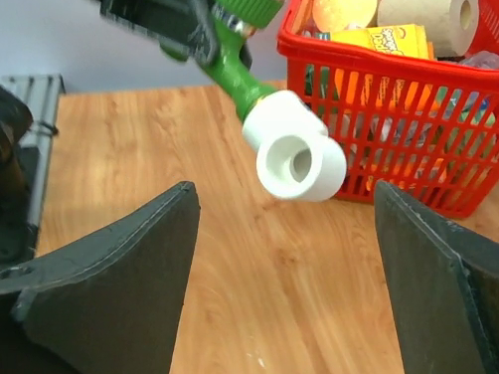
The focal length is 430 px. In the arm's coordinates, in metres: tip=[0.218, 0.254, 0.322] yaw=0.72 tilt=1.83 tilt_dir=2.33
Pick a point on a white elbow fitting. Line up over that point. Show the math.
White elbow fitting: pixel (301, 161)
Spot straight below the gripper: below the picture
Offset right in the picture ≈ 0.015 m
Offset up in the picture ≈ 0.051 m
Picture right, in the arm's axes = (cos(yaw), sin(yaw)) = (cos(0.72), sin(0.72)) = (0.752, 0.659)
Picture up, in the arm's axes = (-sin(yaw), cos(yaw)) = (-0.659, 0.752)
Move = offset right × picture right + offset up × picture up = 0.015 × (0.752, 0.659) + 0.051 × (-0.659, 0.752) = (-0.022, 0.048) m
New position = tip + move = (0.218, 0.254) + (-0.022, 0.048) = (0.196, 0.302) m
Distance to move = √((-0.022)² + 0.048²) = 0.053 m
Lined up before the move (within 0.02 m)? 0.053 ≥ 0.02, so no
